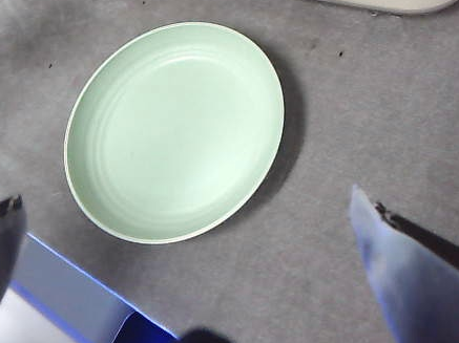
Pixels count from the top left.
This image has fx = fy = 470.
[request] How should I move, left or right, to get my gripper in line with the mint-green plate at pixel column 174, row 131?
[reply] left
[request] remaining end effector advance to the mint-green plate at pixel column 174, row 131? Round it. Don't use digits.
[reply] twenty-six centimetres
